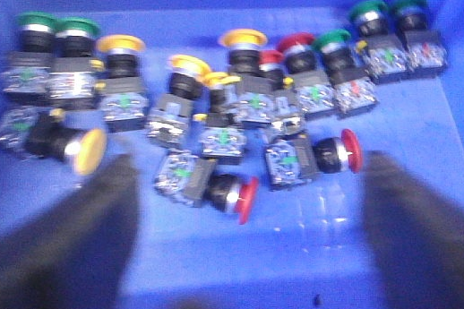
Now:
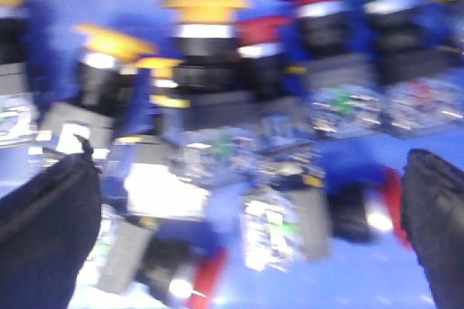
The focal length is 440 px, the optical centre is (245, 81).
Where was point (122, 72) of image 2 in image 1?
[197, 80]
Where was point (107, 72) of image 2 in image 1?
[190, 78]
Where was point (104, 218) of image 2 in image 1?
[186, 158]
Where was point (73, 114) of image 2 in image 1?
[171, 98]
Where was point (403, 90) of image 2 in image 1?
[344, 86]
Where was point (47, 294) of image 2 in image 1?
on the gripper
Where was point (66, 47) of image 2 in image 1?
[156, 78]
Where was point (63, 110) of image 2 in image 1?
[165, 96]
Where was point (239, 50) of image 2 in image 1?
[259, 66]
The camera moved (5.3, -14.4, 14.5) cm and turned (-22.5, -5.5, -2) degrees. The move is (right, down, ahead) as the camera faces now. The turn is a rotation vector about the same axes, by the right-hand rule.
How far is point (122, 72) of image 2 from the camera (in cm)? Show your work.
Match in image 1: (197, 80)
Lens distortion: small
With the camera's turn undone = (197, 80) rotated by (22.5, 5.5, 2) degrees = (241, -103)
Parallax in y = -103 - 72 = -175 px
Pixels from centre = -103 - 81 = -184 px
Depth = (focal length * move down - pixels from centre * move ahead) / parallax = (440 * (-14.4) - (-184) * 14.5) / (-175) = (-6336 - (-2668)) / (-175) = -3668 / (-175) = 21.0 cm
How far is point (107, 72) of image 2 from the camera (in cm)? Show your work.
Match in image 1: (190, 78)
Lens distortion: small
With the camera's turn undone = (190, 78) rotated by (22.5, 5.5, 2) degrees = (234, -106)
Parallax in y = -106 - 72 = -178 px
Pixels from centre = -106 - 81 = -187 px
Depth = (focal length * move down - pixels from centre * move ahead) / parallax = (440 * (-14.4) - (-187) * 14.5) / (-178) = (-6336 - (-2711.5)) / (-178) = -3624.5 / (-178) = 20.4 cm
